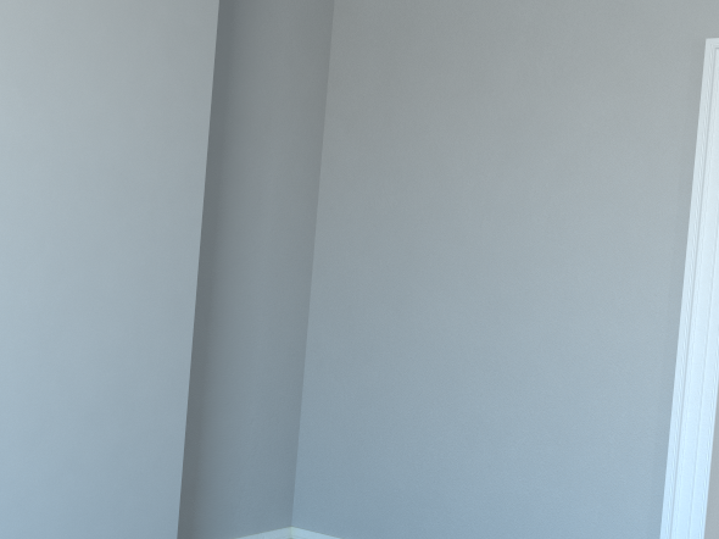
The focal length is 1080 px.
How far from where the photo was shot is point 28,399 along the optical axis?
292cm

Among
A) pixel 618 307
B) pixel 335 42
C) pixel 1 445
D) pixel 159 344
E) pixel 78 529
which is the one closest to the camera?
pixel 1 445

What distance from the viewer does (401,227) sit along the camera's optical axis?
13.4ft

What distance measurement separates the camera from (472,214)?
390 centimetres

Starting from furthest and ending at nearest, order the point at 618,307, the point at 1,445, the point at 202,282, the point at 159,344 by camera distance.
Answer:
the point at 202,282, the point at 618,307, the point at 159,344, the point at 1,445

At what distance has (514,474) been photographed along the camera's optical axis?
3.72 meters

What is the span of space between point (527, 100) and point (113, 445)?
5.96 feet

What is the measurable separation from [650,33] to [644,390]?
1172 mm

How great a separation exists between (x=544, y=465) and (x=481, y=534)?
358 mm

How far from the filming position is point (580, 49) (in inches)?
145

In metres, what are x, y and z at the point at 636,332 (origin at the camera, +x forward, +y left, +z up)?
(3.50, -0.91, -0.21)

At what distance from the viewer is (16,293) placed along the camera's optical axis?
2876 mm

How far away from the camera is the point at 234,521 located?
402 centimetres

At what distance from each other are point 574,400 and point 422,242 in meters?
0.84

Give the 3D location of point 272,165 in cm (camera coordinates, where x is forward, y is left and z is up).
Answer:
(408, 32, 39)

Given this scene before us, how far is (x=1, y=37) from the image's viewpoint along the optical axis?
2.81 meters

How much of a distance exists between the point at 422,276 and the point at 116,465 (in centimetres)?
137

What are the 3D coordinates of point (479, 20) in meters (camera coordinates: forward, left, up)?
(3.93, -0.43, 0.90)

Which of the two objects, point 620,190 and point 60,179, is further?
point 620,190

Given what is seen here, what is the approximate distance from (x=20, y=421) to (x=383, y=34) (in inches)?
81.5

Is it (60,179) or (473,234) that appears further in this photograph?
(473,234)

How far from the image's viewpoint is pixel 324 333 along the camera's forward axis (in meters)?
4.26
